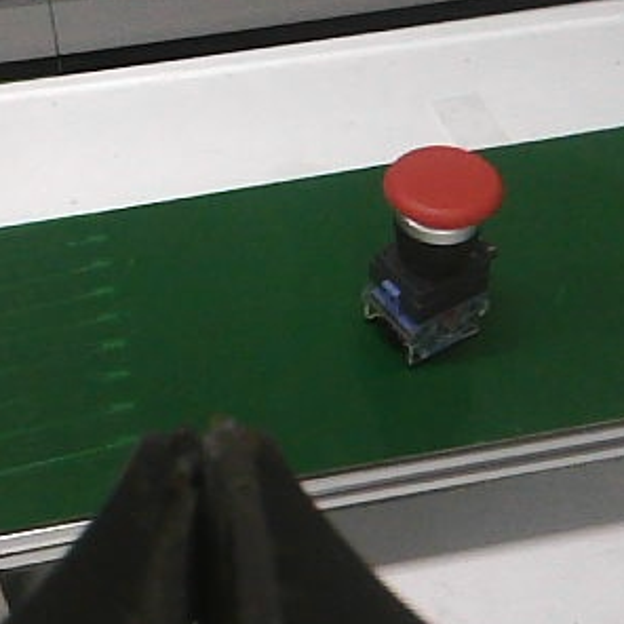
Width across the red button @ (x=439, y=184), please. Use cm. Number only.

4

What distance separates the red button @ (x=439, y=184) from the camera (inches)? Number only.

13

